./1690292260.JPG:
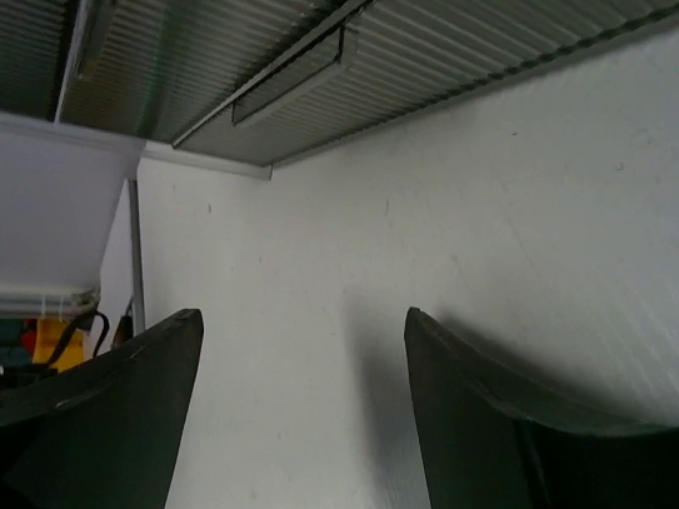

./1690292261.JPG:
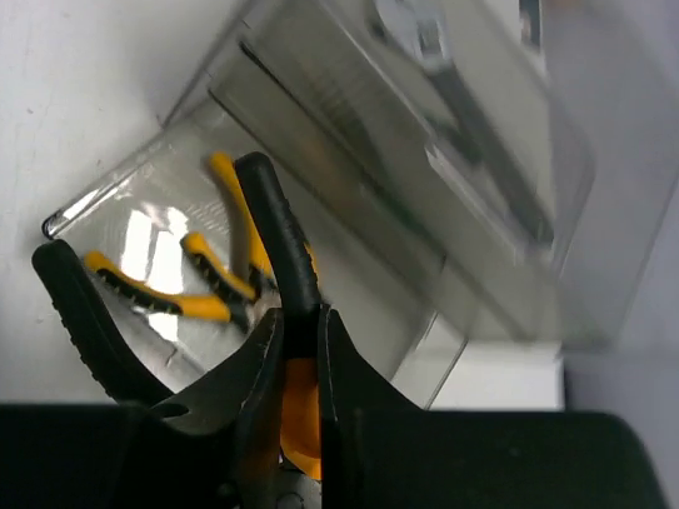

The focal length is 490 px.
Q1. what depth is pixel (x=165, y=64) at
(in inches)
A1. Roughly 12.2 inches.

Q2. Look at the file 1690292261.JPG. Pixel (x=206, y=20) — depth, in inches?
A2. 13.0 inches from the camera.

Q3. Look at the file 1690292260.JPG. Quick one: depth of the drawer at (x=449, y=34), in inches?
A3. 4.7 inches.

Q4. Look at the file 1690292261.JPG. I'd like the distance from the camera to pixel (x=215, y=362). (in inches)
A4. I'd say 11.8 inches.

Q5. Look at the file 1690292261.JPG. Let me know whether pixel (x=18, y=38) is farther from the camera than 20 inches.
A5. no

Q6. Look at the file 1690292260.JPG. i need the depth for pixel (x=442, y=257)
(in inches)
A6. It's roughly 6.2 inches from the lens.

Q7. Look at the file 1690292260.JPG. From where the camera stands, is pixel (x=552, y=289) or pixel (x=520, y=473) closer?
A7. Going with pixel (x=520, y=473).

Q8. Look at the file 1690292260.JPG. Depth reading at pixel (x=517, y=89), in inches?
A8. 5.4 inches from the camera.

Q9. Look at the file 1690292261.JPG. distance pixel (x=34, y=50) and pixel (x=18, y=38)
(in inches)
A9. roughly 0.4 inches

